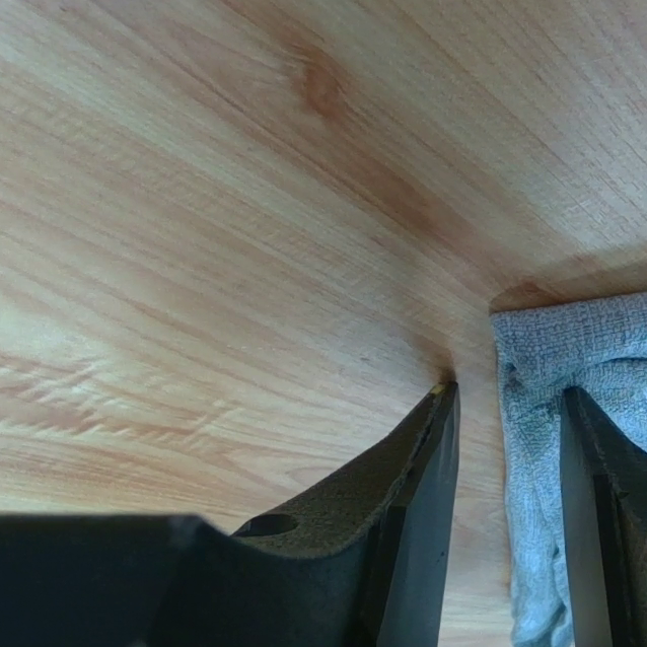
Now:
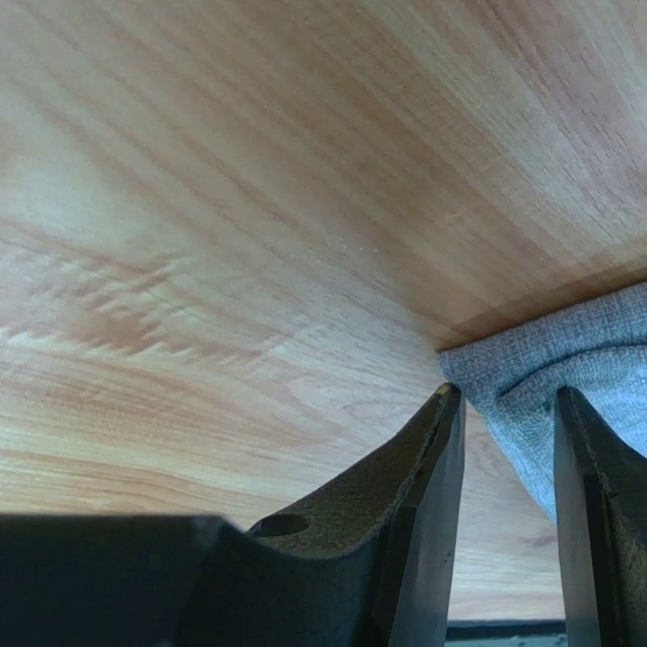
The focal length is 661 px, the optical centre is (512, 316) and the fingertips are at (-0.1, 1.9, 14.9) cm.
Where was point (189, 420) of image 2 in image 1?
[143, 484]
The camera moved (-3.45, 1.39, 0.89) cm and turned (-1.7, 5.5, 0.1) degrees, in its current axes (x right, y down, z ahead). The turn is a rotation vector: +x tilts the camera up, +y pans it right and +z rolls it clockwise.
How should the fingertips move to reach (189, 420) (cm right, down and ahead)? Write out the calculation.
Same point in image 1: (143, 484)
Lens distortion: small
Corrected for the turn = (143, 484) rotated by (1.7, -5.5, -0.1) degrees = (58, 474)
Parallax in x = 58 - 189 = -131 px
Pixels from centre = 58 - 512 = -454 px
Depth = (focal length · move right - pixels from centre · move ahead) / parallax = (661 · (-3.45) - (-454) · 0.89) / (-131) = (-2280.45 - (-404.06)) / (-131) = -1876.39 / (-131) = 14.3 cm
Right of the camera = (x - centre x) · depth / focal length = (189 - 512) · 14.3 / 661 = -7.0 cm
Down from the camera = (y - centre y) · depth / focal length = (420 - 316) · 14.3 / 661 = 2.2 cm
From the fingertips = (right, down, depth) - fingertips = (-7.0, 2.2, 14.3) - (-0.1, 1.9, 14.9) = (-6.9, 0.3, -0.6) cm
Between the fingers? no
